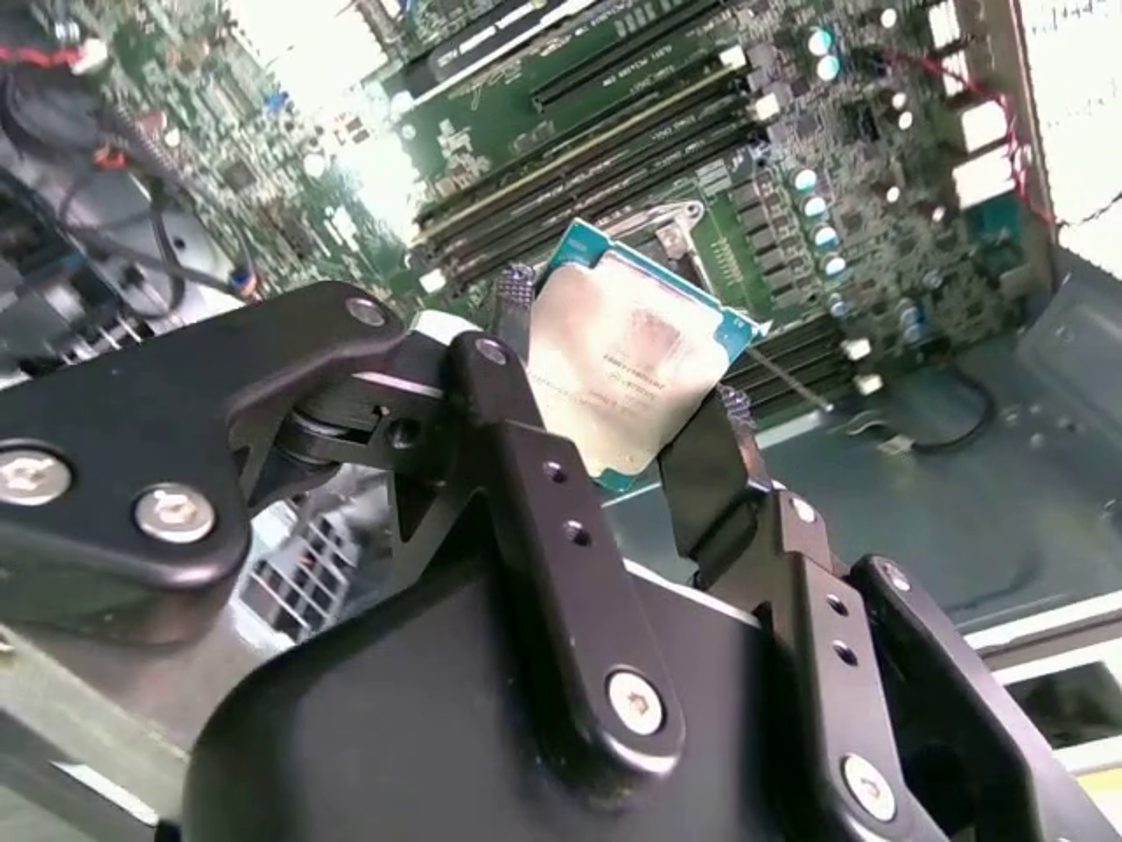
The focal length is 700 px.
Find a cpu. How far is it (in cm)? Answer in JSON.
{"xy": [635, 367], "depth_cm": 14.5}
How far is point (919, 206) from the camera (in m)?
0.287
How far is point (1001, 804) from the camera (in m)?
0.080
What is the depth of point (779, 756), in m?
0.072
